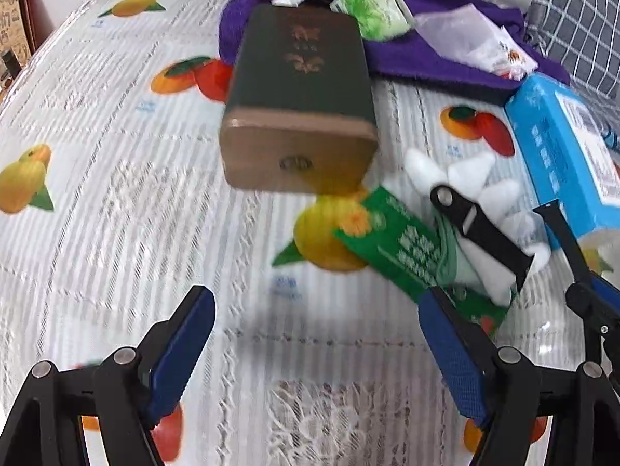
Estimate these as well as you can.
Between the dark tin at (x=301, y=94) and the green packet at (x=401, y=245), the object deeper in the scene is the green packet.
